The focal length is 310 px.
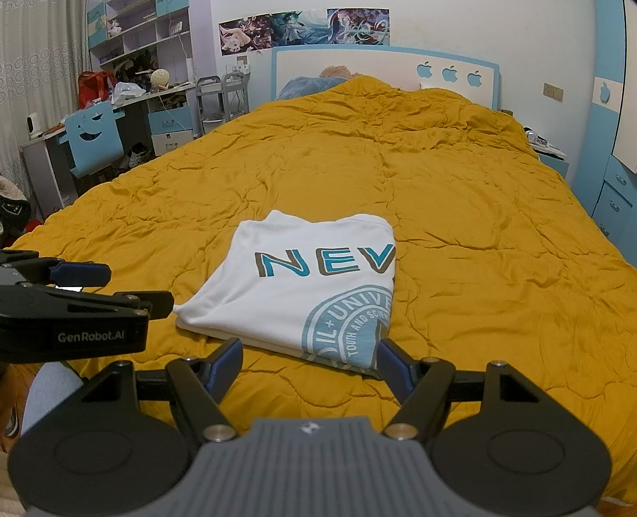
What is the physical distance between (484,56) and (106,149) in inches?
100.65

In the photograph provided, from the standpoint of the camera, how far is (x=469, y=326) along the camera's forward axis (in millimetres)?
336

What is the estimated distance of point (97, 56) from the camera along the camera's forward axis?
6.153 feet

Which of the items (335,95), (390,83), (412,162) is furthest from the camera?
(390,83)

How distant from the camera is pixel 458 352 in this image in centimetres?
30.6

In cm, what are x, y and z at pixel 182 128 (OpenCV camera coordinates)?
(-95.5, -93.0, 190.4)

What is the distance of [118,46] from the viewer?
6.019 ft

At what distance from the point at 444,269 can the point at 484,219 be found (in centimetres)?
22.8

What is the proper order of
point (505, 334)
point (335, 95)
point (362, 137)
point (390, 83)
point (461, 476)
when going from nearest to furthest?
point (461, 476)
point (505, 334)
point (362, 137)
point (335, 95)
point (390, 83)

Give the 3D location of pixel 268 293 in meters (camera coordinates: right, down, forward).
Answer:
(-0.059, 0.040, 0.357)

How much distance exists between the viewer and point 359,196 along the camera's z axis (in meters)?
0.678

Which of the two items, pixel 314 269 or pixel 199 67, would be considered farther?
pixel 199 67

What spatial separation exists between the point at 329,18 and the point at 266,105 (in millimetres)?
949

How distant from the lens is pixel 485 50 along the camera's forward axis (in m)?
1.438

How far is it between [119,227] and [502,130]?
5.540ft

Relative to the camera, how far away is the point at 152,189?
71.4cm

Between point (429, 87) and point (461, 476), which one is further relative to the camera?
point (429, 87)

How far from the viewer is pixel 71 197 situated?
1.915 meters

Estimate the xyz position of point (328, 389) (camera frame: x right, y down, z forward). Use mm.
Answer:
(10, 127, 282)

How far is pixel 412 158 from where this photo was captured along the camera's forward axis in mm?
900

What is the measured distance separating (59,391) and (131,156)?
262.4 centimetres

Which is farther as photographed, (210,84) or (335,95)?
(210,84)

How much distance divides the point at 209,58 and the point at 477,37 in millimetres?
1915
